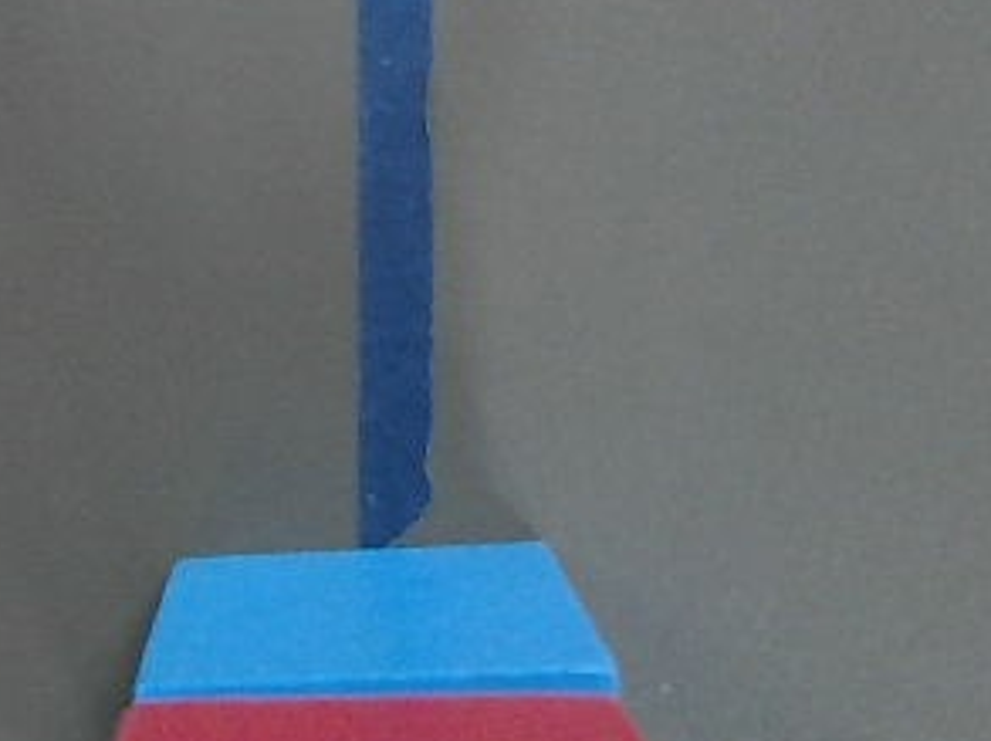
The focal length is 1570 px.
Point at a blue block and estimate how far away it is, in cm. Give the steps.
Pixel: (380, 624)
Endpoints: (156, 622), (586, 619)
Apparent size = √((586 − 156)² + (622 − 619)²) = 430 px
Real size ≈ 4.9 cm
Distance = focal length × real size ÷ apparent size = 1570 × 4.9 ÷ 430 = 17.9 cm
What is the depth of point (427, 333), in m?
0.209
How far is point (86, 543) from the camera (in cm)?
21.1
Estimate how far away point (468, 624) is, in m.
0.178
